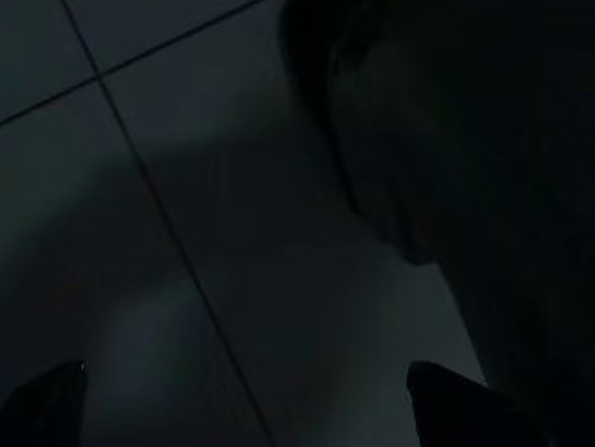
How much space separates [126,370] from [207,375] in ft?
0.24

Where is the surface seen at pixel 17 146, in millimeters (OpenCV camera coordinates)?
(-226, -63, 575)

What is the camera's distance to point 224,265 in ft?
1.97

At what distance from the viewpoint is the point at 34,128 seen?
0.57 meters

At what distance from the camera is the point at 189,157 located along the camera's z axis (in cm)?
57.6

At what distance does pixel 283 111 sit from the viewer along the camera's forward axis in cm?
56.4

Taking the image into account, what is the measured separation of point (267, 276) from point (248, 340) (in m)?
0.06

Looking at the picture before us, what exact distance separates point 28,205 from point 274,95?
0.723 ft

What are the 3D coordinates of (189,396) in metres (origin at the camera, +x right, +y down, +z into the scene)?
(-0.096, 0.155, 0.638)

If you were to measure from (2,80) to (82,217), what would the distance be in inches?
4.87

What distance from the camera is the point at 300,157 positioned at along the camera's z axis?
1.879ft

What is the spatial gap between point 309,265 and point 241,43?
0.18 m

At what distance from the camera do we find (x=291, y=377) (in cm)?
62.9

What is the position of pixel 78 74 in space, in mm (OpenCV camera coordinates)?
(-169, -115, 559)

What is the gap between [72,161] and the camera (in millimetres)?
578

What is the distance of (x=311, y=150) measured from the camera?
570mm

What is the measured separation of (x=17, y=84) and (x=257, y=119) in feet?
0.62

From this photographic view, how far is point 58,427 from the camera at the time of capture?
8.9 cm
